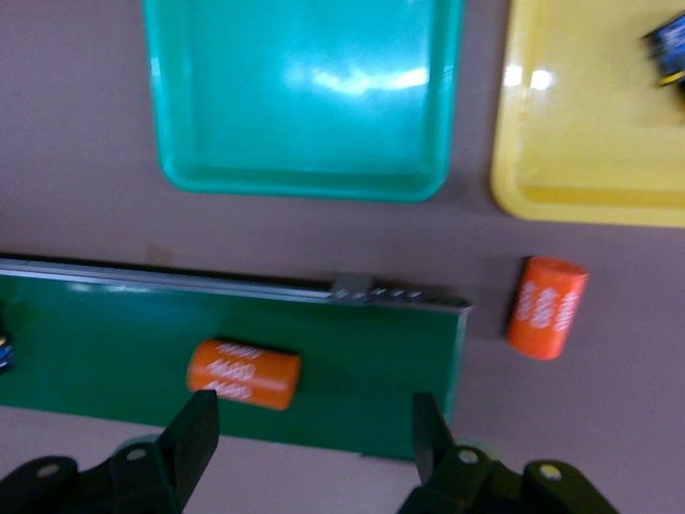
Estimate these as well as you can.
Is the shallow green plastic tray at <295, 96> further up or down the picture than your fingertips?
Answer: Up.
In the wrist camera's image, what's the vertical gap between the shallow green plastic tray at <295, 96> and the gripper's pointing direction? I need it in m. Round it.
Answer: 0.18 m up.
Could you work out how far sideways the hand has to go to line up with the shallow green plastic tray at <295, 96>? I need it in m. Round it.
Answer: 0.03 m to the left.
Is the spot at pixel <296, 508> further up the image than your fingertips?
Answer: No.
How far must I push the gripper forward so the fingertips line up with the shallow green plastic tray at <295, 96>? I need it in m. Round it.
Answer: About 0.22 m.
